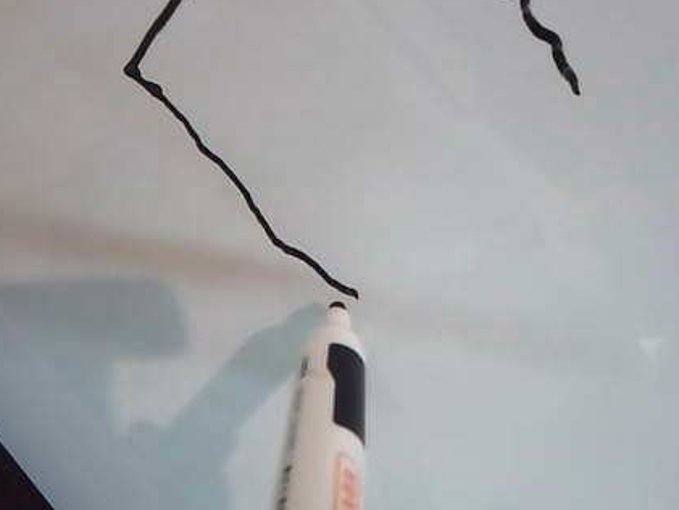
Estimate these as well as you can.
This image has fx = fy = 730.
1. Depth of point (491, 336) from the viewer (centimeters)? Round it.
17 cm
2. Give the depth of point (565, 200) relative to the camera. [centimeters] Round it.
15 cm
3. Need to know the nearer one: point (431, 20) or point (281, 430).
point (431, 20)
4. Point (621, 455) or point (241, 484): which one is farther away from the camera?
point (241, 484)
5. need distance point (491, 336) to point (565, 200)
[centimeters] Round it.
4 cm
